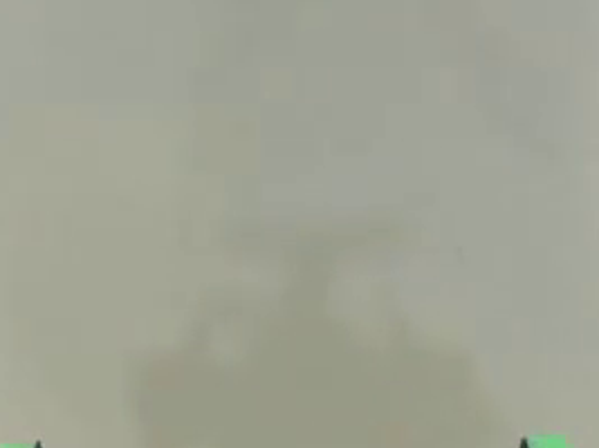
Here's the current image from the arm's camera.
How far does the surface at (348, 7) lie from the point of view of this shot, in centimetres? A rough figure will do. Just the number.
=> 43
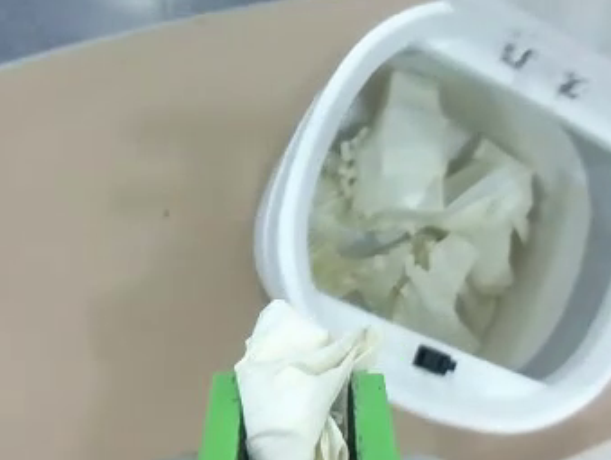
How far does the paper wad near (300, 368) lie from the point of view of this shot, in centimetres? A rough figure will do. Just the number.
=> 14
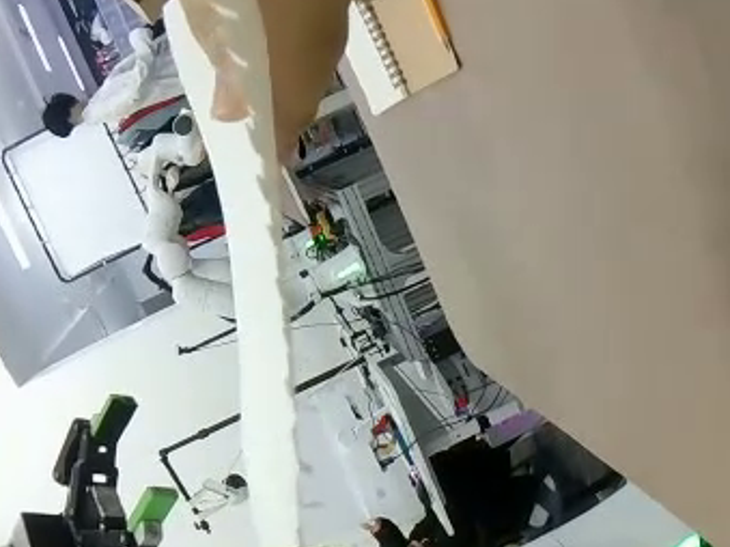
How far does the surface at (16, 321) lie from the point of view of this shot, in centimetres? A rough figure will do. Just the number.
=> 421
